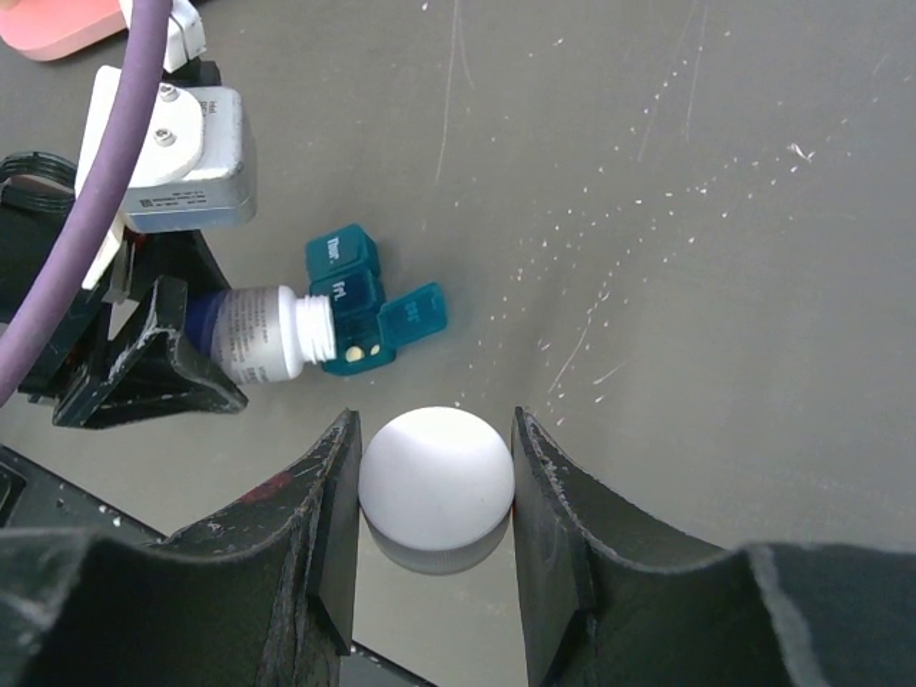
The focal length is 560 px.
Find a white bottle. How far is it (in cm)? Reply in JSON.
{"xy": [262, 335], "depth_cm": 27.6}
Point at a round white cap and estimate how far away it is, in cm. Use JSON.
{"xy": [437, 480], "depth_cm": 13.2}
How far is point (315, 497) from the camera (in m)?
0.089
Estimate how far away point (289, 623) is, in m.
0.063
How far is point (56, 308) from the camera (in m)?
0.114
